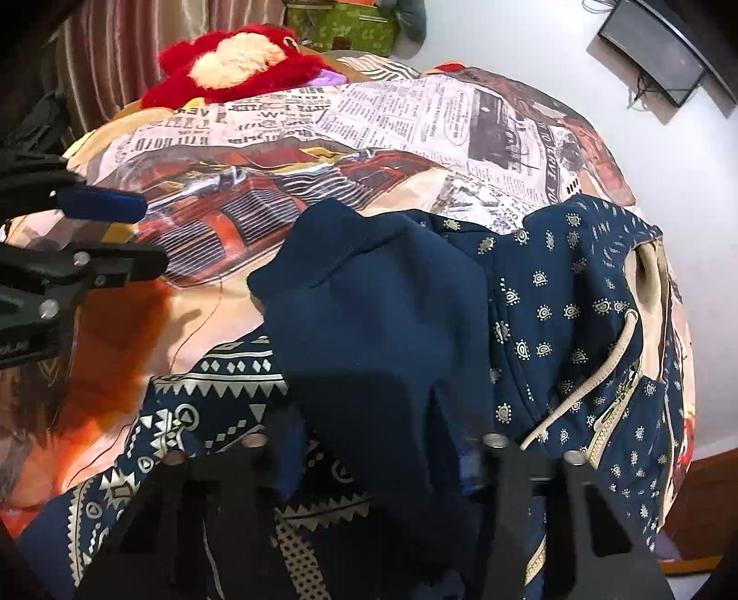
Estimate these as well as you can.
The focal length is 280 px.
Question: Can you tell how far the gold-patterned navy hooded jacket at x=567, y=319 is from the camera (centimeters)? Just the number.
Answer: 14.2

Question: Check whether the distance from the camera to the spot at pixel x=401, y=158 exceeds 30 cm. True or false?
Answer: false

Question: How far into the scene is the spot at pixel x=605, y=267, counting from the camera (centimeters)? Just the number.
Answer: 14.0

Question: I need the actual distance from the gold-patterned navy hooded jacket at x=567, y=319 to the spot at pixel x=180, y=182, not the on-screen one. I need it in centimeters. Just the number.
Answer: 26.7

Question: is the spot at pixel x=444, y=445 further away than 20 cm from cam
True or false?
Answer: false

Question: How far back from the lens is the spot at pixel x=393, y=268 (centimeters)? Just the number.
Answer: 13.7

Question: how far is it the spot at pixel x=279, y=273 to the spot at pixel x=401, y=158
I need it in centimeters. Just the number.
Answer: 15.7

